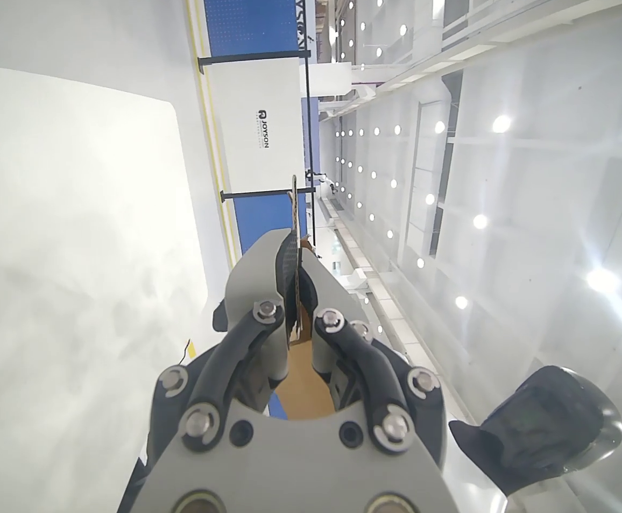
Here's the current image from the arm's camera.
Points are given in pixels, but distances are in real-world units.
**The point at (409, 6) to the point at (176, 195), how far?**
~709.9 cm

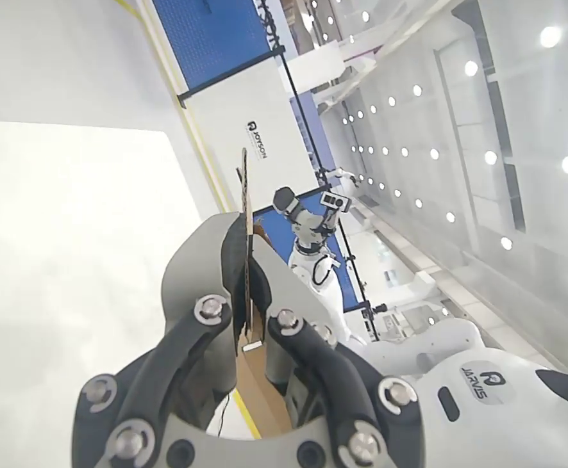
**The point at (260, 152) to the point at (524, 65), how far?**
~397.9 cm

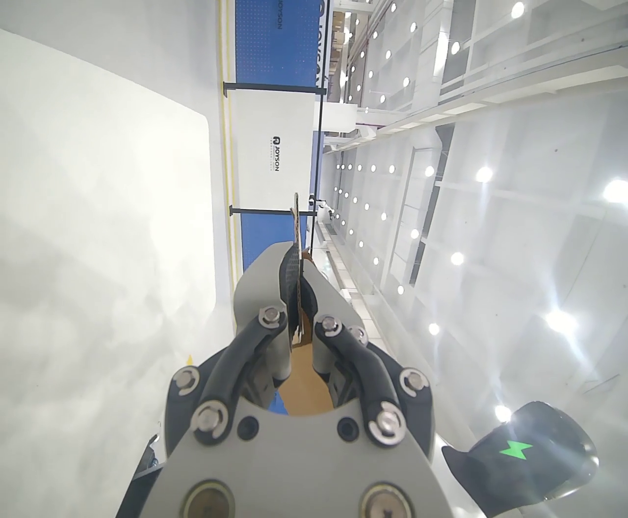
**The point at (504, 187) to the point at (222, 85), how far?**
~463.6 cm

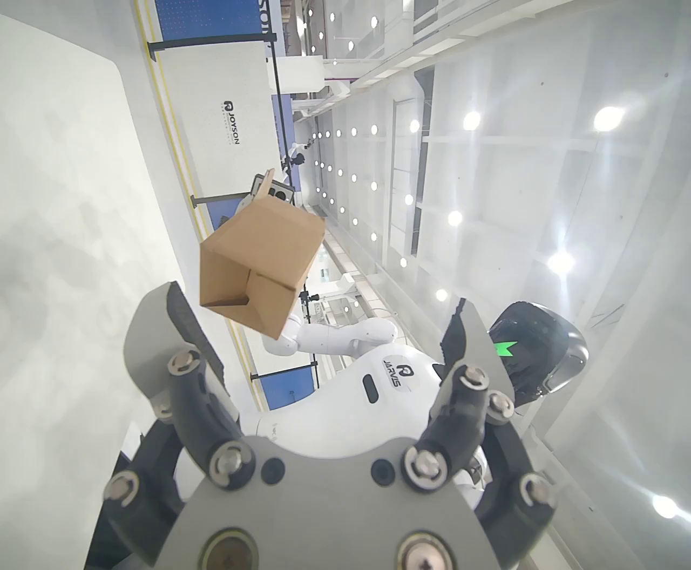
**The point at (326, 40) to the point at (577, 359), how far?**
~812.1 cm

